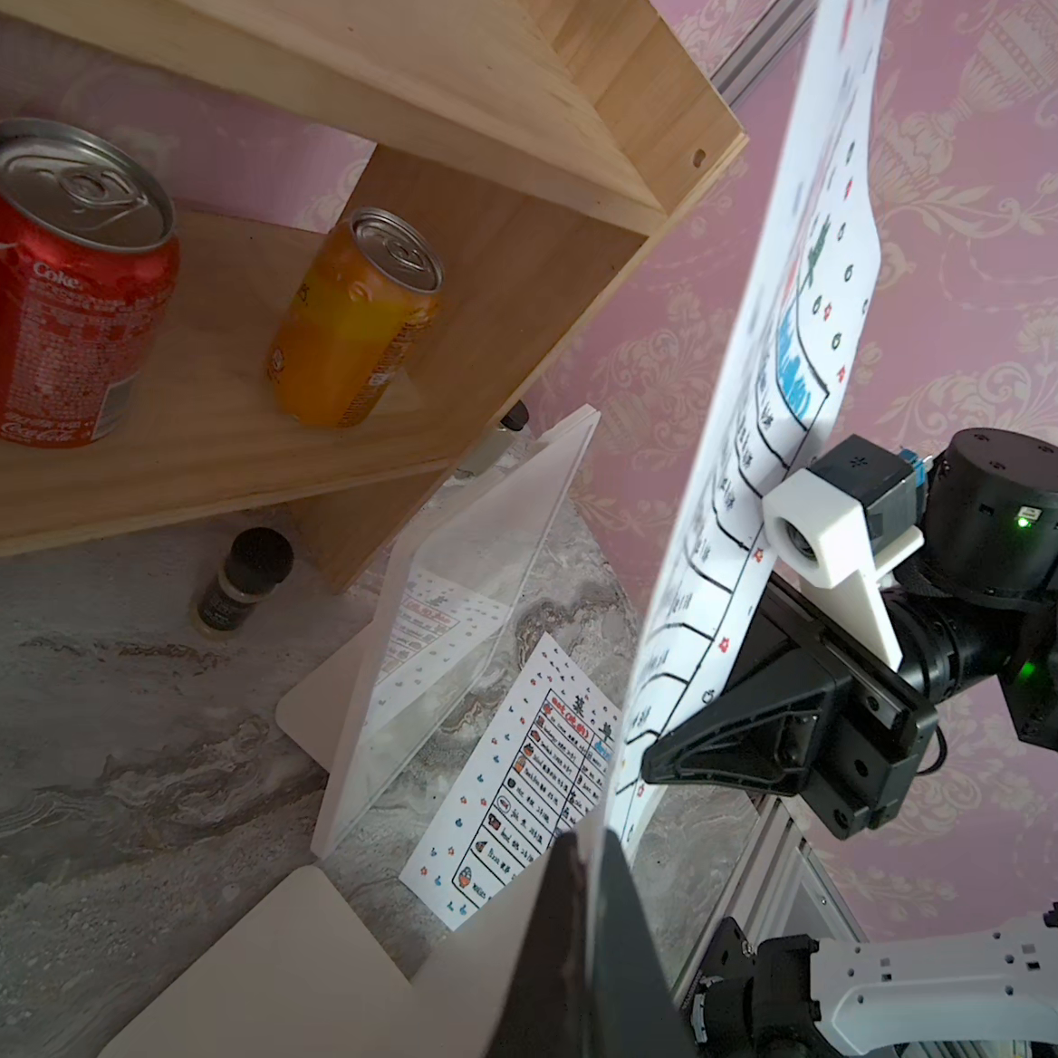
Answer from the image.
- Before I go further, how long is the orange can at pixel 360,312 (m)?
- 0.121 meters
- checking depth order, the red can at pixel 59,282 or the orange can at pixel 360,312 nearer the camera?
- the red can
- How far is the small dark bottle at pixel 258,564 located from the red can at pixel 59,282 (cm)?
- 25.1 centimeters
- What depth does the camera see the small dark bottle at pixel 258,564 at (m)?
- 0.428 meters
